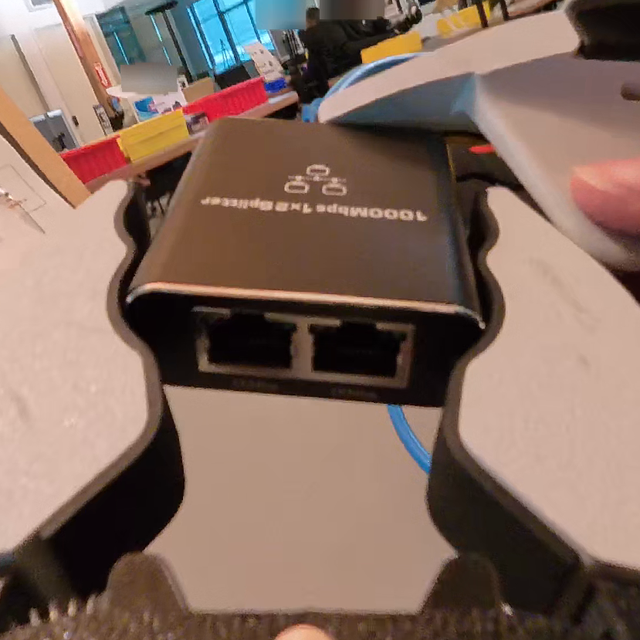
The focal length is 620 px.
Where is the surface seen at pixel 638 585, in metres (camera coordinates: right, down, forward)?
(0.030, 0.024, 0.063)

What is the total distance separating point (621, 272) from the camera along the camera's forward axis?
0.159 metres

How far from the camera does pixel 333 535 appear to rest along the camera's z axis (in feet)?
0.889

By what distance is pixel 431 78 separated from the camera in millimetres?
122

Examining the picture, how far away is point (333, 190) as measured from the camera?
0.113m

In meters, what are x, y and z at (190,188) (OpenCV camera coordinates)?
(-0.024, -0.025, 0.112)

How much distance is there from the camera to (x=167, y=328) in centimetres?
9.7

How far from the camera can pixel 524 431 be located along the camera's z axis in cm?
7.6

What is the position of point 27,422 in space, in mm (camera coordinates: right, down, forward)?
(-35, 11, 75)

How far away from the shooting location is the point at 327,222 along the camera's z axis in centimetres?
10.5

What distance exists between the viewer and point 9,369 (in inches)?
3.20

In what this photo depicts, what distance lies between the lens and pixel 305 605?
0.807ft
